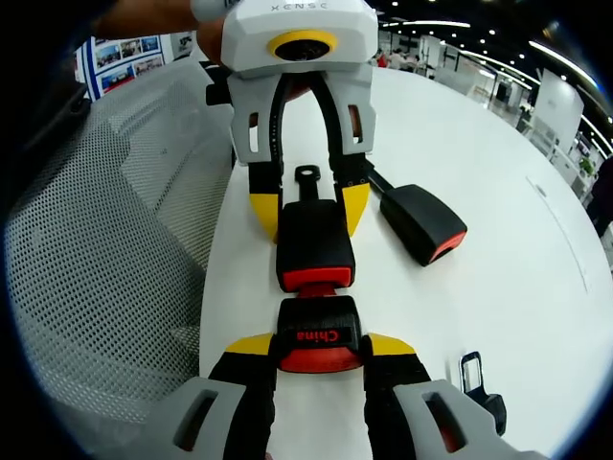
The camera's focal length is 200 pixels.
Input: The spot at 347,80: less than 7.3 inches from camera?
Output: yes
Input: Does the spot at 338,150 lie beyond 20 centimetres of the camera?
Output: no
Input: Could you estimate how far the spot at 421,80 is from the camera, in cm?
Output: roughly 81.5 centimetres
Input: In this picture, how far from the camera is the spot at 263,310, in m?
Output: roughly 0.141 metres
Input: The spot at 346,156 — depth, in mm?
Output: roughly 135 millimetres
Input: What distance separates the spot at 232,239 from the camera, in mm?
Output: roughly 181 millimetres
